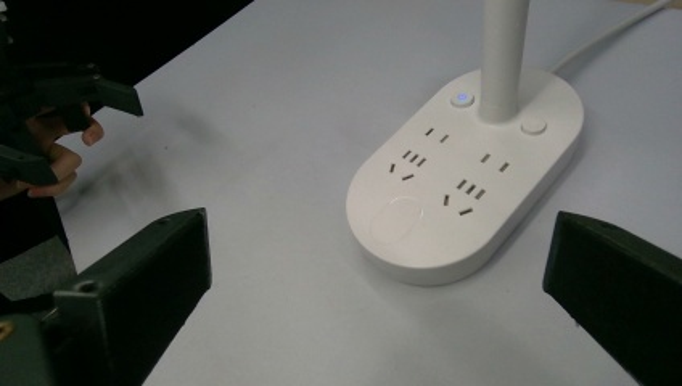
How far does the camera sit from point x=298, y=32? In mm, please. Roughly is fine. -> Its depth is about 446 mm.
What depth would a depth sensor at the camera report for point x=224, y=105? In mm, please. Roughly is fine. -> 402 mm from the camera.
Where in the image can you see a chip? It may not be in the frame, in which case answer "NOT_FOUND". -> NOT_FOUND
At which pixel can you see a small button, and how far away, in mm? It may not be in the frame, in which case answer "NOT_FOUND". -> x=460, y=98, 250 mm
